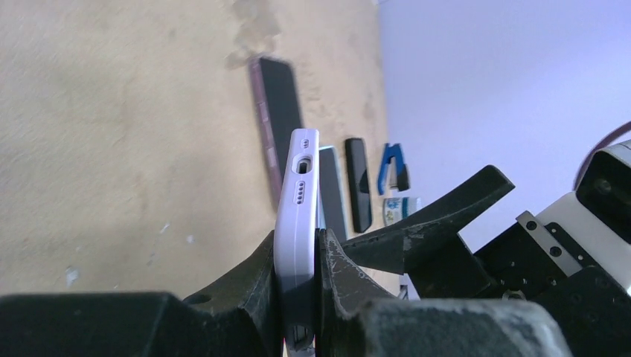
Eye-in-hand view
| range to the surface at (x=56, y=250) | 14.2 cm |
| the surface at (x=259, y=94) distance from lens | 28.4 cm |
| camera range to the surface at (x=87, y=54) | 16.0 cm |
